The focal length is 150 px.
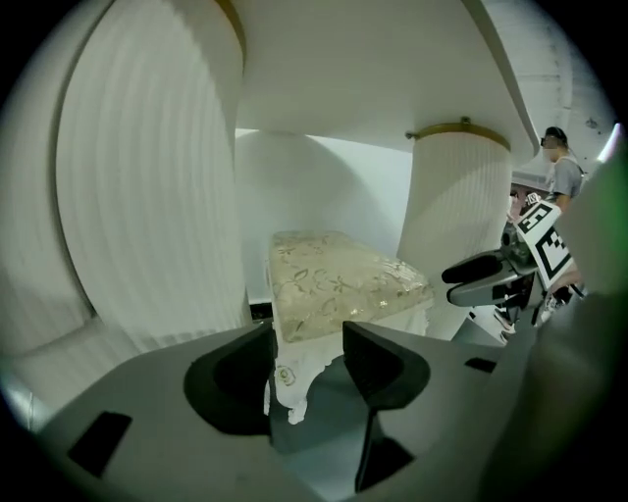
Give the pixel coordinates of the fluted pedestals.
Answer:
(147, 196)

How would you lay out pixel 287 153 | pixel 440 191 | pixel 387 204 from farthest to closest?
1. pixel 387 204
2. pixel 287 153
3. pixel 440 191

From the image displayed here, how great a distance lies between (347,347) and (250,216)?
501 millimetres

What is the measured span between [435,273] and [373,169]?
1.571 ft

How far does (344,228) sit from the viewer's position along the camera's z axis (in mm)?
628

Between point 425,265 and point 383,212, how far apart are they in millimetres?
382

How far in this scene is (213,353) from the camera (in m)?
0.047

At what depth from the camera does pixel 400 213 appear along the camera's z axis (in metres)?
0.678

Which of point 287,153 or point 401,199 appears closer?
point 287,153

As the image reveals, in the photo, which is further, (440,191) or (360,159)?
(360,159)

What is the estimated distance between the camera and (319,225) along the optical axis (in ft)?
1.906

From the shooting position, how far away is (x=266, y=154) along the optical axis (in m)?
0.423

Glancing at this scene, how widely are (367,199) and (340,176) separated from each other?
16.0 centimetres

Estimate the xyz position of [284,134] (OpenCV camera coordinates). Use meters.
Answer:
(-0.096, -0.388, 0.411)

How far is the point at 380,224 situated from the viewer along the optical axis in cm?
67.5

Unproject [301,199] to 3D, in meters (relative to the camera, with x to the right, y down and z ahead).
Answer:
(-0.042, -0.191, 0.522)

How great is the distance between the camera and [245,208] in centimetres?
46.8

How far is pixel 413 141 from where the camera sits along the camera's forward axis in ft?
1.100
